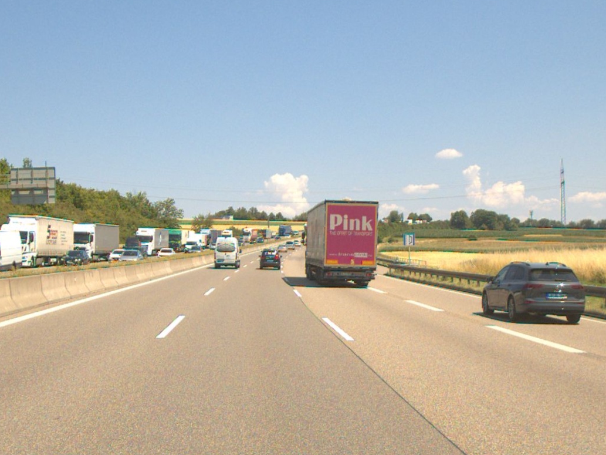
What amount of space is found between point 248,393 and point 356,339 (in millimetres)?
7352

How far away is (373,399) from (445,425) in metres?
1.59

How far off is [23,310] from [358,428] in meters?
17.0

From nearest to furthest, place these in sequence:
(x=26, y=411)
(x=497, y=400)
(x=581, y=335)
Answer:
(x=26, y=411)
(x=497, y=400)
(x=581, y=335)

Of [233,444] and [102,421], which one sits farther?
[102,421]

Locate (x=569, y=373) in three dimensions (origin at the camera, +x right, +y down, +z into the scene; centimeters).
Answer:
(366, 191, 1312)

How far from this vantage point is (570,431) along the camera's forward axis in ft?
28.1

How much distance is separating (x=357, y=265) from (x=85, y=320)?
24261 millimetres

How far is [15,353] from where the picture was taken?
14117 mm

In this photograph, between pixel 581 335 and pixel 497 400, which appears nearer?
pixel 497 400

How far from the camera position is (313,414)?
30.6 ft

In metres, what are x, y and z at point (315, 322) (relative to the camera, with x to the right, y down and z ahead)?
(0.30, 2.09, 21.79)

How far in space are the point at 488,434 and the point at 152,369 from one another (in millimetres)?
5502

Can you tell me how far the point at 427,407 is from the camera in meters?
9.83

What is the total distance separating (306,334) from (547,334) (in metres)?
4.98

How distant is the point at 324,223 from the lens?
44.4 meters

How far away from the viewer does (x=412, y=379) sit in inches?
474

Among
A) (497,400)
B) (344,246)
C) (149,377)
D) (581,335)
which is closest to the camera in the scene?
(497,400)

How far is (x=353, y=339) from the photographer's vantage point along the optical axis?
58.7ft

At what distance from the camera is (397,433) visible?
8439 mm

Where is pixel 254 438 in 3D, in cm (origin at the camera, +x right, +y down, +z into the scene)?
(-41, 170, 796)

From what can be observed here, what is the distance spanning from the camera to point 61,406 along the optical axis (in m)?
9.51

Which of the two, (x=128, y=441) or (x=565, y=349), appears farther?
(x=565, y=349)
